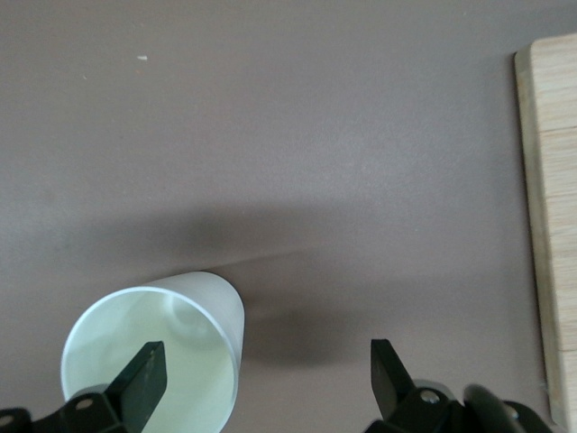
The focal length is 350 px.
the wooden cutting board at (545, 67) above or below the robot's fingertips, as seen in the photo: above
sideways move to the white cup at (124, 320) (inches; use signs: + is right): -3
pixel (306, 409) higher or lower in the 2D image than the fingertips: lower
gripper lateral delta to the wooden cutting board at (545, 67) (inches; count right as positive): 6
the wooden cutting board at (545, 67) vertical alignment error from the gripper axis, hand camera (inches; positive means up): 6
